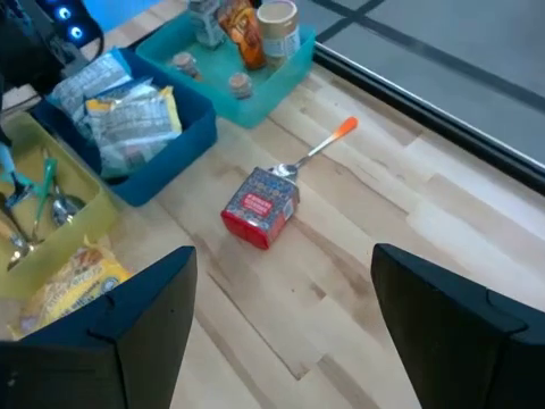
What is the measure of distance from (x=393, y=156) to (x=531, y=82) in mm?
1550

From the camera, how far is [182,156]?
1.706 feet

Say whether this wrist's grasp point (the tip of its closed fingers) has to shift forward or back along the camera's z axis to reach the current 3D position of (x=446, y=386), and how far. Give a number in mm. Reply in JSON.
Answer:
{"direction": "back", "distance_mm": 29}

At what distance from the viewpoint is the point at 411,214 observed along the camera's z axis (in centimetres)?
46.4

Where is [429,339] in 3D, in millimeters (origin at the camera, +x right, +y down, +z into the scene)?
(36, 31, 86)

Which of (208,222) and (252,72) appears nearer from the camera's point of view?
(208,222)

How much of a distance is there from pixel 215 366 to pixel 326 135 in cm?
34.2

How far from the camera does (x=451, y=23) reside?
74.71 inches

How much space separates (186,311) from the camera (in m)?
0.093

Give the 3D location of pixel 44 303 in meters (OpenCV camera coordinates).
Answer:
(-0.263, 0.115, 0.414)

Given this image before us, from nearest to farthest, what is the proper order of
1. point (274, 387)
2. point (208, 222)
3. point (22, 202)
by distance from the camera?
point (274, 387), point (208, 222), point (22, 202)

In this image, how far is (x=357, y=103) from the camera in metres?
0.569

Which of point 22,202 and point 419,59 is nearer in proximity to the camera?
point 22,202

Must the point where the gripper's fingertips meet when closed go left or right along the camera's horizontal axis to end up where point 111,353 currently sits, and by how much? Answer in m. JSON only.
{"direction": "left", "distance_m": 0.031}

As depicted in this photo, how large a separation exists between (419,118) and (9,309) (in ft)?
2.000

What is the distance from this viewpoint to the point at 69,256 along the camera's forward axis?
47.7cm

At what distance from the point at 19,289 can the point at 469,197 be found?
0.570m

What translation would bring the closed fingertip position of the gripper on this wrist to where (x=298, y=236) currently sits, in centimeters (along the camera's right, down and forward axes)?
(2.6, 2.3, 35.8)

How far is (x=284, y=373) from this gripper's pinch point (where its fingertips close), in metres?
0.321

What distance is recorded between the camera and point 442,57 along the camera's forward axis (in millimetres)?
1784

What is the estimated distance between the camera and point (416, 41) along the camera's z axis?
6.117ft

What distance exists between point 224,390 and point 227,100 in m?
0.373

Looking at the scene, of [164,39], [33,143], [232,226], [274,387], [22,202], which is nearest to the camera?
[274,387]

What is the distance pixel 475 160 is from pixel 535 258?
14.0cm

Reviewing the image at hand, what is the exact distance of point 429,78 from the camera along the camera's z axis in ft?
5.639

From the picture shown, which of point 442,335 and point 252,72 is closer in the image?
point 442,335

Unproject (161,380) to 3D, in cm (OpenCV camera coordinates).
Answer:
(-2.4, 3.8, 7.8)
